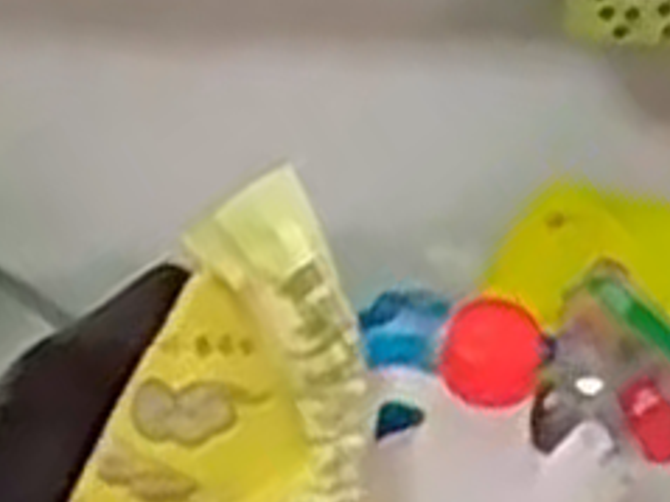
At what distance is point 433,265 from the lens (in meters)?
0.904

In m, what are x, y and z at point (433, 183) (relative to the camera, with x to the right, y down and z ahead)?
(0.039, -0.027, 0.875)

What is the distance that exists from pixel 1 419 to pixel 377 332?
0.482 feet

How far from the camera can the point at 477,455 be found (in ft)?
2.231

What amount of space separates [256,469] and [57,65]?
0.677ft

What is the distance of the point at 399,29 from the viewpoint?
816mm

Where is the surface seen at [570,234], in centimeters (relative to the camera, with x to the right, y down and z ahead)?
(9.2, -0.7, 86.3)

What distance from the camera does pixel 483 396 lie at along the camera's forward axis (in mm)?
659

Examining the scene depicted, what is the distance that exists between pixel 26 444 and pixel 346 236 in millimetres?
168

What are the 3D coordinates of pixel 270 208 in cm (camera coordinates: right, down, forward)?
(-2.0, -1.3, 67.8)

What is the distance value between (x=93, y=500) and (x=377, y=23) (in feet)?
0.685

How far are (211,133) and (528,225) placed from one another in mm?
130

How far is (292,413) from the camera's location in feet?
2.287

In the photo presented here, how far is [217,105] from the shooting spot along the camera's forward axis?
85.6 centimetres

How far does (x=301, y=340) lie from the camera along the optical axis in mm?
684

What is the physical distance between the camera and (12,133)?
877mm

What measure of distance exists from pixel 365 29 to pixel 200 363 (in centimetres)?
17.6

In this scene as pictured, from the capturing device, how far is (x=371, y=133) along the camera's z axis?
33.84 inches
